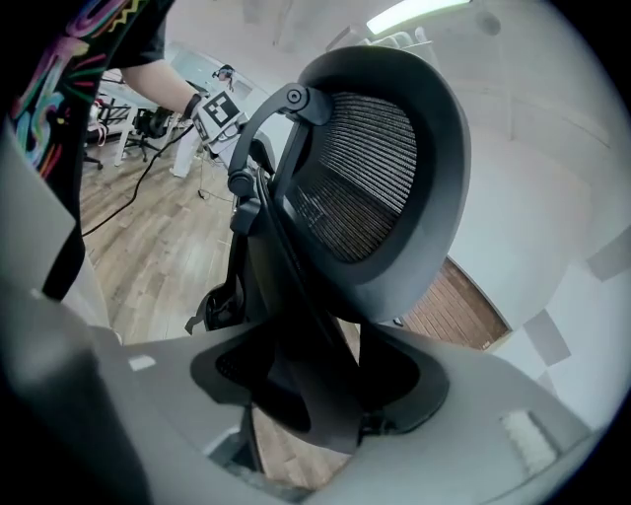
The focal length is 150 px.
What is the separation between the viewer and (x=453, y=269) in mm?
1025

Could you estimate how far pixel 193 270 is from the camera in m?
0.952

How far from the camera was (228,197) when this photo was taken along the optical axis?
2082mm

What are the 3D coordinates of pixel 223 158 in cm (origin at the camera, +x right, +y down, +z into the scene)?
(-18.6, -18.4, 24.5)

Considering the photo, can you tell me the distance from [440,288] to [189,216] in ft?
8.196

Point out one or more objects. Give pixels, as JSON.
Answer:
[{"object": "mesh backrest", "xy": [365, 169]}]

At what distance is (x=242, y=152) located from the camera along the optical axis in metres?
0.206

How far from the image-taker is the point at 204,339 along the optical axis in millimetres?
60

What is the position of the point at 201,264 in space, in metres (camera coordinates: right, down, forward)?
(-0.930, 0.123, 1.041)

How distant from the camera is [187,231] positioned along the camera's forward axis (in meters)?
1.137

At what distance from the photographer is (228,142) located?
0.232 m

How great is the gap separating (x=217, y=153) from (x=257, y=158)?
9.7 centimetres

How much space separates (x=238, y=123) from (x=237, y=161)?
0.103 meters

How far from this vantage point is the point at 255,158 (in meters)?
0.311
